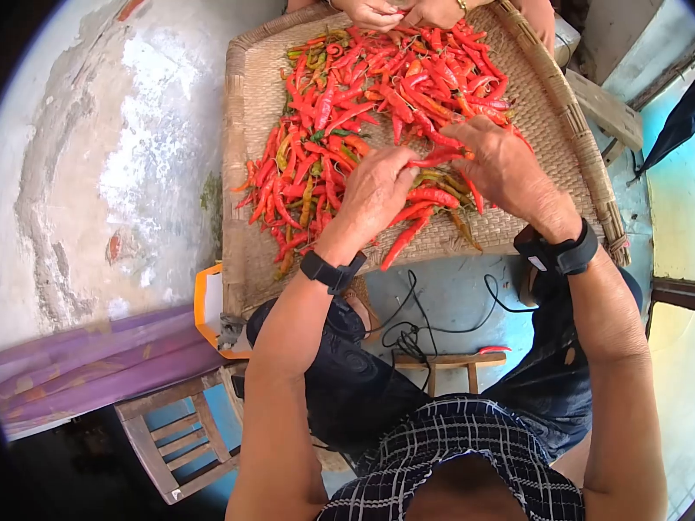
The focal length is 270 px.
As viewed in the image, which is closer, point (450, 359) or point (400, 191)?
point (400, 191)

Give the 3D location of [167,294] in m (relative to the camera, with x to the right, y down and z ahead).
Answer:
(-0.460, 0.081, 0.560)

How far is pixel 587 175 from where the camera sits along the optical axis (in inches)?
9.91

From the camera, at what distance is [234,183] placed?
425 millimetres

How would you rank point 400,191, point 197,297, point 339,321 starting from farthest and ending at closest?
point 197,297
point 339,321
point 400,191

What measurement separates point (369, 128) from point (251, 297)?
35.2 centimetres

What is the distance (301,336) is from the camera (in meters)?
0.279

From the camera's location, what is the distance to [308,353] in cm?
29.2

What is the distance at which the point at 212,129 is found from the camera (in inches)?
26.39

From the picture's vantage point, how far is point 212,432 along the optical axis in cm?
47.6

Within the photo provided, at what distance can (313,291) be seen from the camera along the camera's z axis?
0.278m

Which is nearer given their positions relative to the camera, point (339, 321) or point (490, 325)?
point (339, 321)

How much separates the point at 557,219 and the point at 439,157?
178mm

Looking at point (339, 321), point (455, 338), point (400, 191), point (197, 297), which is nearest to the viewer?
point (400, 191)

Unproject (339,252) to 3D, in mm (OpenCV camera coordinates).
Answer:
(-9, -8, 277)

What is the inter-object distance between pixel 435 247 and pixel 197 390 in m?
0.574

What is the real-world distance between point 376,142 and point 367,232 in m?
0.222

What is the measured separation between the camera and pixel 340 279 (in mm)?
289

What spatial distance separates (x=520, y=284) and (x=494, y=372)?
26.1 centimetres

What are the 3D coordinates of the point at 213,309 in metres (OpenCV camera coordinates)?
(-0.358, 0.125, 0.637)

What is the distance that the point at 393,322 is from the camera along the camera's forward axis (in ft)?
2.354

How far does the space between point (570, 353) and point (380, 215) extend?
301 mm
